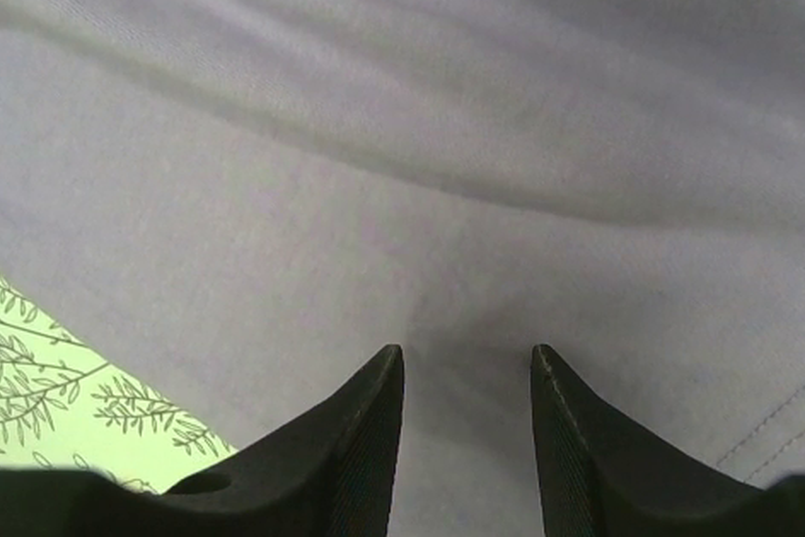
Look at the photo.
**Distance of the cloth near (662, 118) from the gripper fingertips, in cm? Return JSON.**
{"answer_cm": 6.6}

